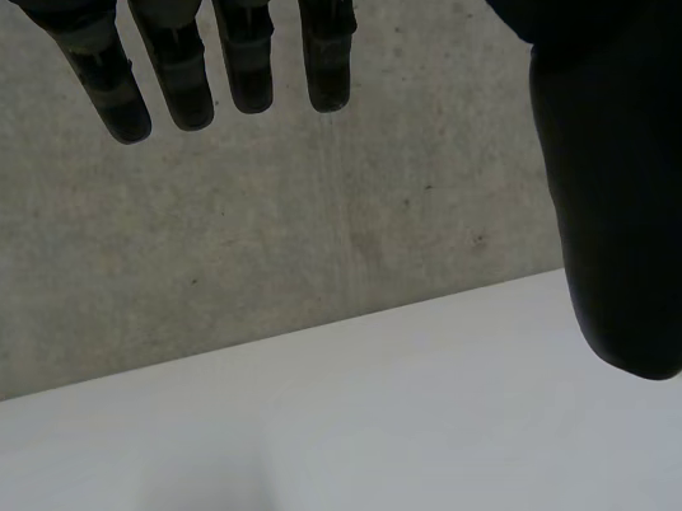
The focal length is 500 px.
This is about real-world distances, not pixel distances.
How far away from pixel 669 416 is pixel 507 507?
0.655ft

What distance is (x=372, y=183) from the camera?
27.53 inches

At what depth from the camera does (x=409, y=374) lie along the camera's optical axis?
54.4cm

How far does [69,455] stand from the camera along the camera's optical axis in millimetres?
460

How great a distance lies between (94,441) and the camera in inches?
18.91

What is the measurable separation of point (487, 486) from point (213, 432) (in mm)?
258

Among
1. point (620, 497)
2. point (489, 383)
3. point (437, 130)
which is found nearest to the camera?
point (620, 497)

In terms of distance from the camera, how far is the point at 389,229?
2.360ft

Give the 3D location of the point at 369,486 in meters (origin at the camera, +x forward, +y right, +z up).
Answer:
(0.379, 0.022, -0.178)

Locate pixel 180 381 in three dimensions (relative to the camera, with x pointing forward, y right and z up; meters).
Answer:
(0.597, -0.194, -0.153)

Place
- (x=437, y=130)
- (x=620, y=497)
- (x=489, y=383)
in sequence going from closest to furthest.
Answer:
(x=620, y=497)
(x=489, y=383)
(x=437, y=130)

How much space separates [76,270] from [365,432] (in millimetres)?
415

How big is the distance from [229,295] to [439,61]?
0.430 m

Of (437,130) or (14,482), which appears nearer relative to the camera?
(14,482)

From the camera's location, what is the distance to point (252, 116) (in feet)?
2.093

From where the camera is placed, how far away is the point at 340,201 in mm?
691

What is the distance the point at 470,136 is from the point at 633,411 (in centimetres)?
42.8

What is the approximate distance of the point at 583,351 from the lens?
552mm

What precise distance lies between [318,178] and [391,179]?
10.4 cm

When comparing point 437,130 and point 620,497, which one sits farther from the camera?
point 437,130

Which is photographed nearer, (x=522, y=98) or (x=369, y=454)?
(x=369, y=454)

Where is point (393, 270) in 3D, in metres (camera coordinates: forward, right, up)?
(0.733, 0.077, -0.022)

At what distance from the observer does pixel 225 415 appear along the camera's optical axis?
1.662 ft
